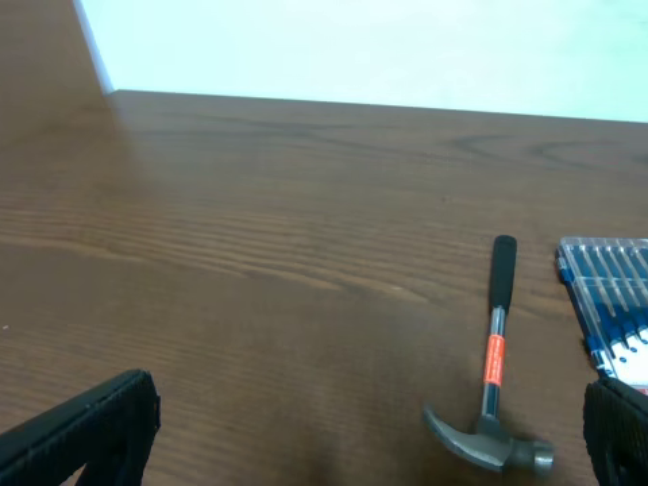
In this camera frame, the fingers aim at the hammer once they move down.
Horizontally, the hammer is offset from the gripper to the right.
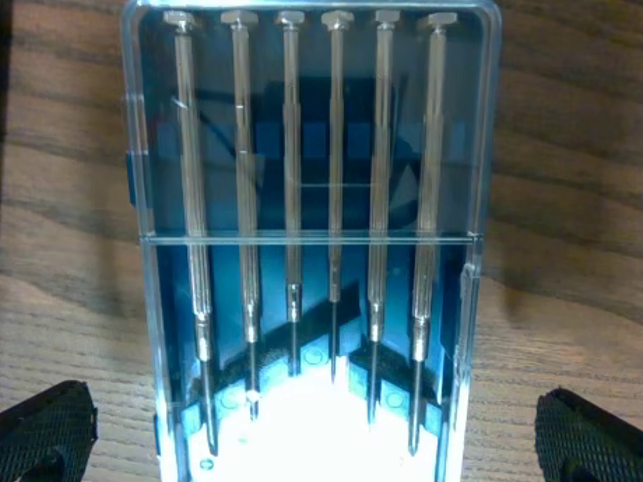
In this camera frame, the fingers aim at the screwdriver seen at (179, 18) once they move up.
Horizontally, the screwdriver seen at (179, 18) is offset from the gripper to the left.
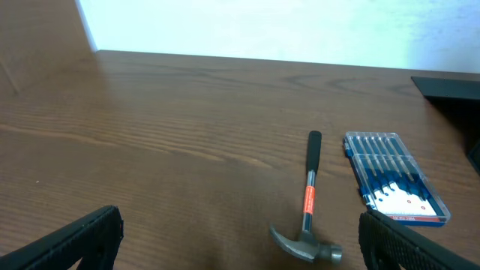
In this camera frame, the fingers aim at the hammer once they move down.
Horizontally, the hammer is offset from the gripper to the right.
